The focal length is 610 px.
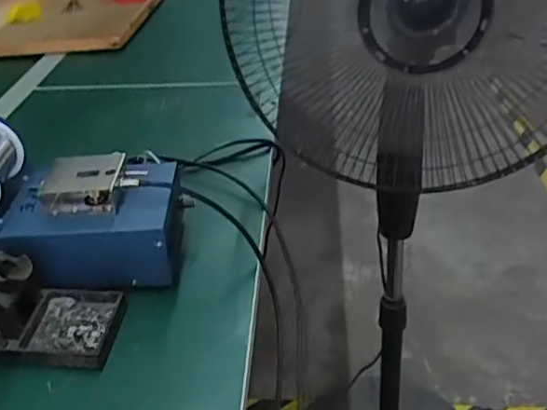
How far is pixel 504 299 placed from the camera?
167.4 cm

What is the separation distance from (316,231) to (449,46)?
110.2 cm

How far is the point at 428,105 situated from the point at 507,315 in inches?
44.22

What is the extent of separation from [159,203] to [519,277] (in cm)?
148.4

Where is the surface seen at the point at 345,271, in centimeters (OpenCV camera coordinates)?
(19.7, 18.3, 169.9)

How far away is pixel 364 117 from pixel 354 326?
1.02 meters

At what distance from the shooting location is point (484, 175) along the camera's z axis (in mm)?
717

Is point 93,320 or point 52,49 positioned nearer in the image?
point 93,320

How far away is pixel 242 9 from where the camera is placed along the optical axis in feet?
2.12

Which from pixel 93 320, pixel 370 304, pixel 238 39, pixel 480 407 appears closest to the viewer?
pixel 93 320

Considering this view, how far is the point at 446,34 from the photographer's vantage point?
67.1cm

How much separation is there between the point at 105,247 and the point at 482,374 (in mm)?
1155

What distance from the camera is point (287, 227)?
1.70 metres

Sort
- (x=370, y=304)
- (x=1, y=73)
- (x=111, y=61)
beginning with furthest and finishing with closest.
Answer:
(x=370, y=304)
(x=1, y=73)
(x=111, y=61)

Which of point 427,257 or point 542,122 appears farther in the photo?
point 427,257

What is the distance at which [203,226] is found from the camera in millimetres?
578

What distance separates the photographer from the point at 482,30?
0.59 metres

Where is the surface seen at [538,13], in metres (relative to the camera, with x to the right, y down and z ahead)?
(0.244, -0.177, 0.581)

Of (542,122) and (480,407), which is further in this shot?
(480,407)

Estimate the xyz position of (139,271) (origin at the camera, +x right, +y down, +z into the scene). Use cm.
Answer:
(-12.0, 5.9, 54.2)

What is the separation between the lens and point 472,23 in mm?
682

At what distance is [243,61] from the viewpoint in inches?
26.81

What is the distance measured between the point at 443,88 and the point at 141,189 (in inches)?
13.02
